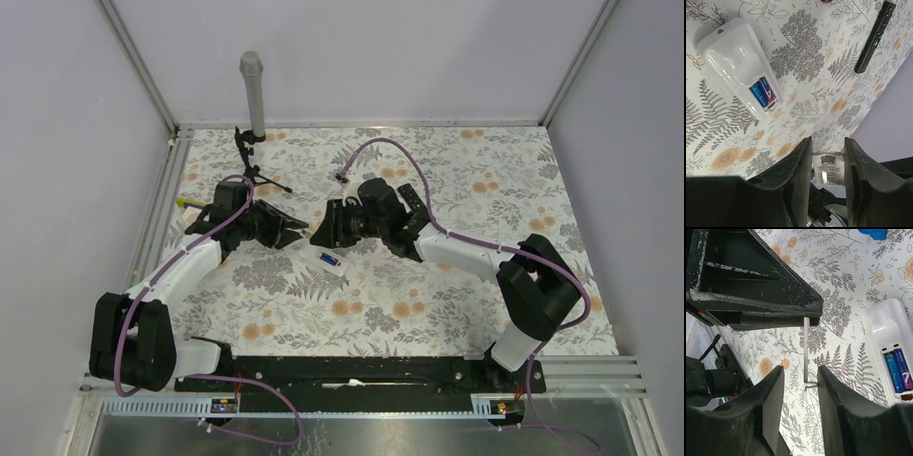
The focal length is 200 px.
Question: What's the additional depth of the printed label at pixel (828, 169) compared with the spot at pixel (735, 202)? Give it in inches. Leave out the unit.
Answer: 4.3

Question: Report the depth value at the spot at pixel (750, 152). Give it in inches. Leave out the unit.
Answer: 13.5

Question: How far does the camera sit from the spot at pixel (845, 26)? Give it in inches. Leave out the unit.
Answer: 12.5

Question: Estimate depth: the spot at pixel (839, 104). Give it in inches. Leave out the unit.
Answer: 20.2

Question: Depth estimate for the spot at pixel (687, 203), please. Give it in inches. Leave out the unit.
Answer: 1.4

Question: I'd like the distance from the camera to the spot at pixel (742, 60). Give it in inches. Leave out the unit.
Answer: 7.6

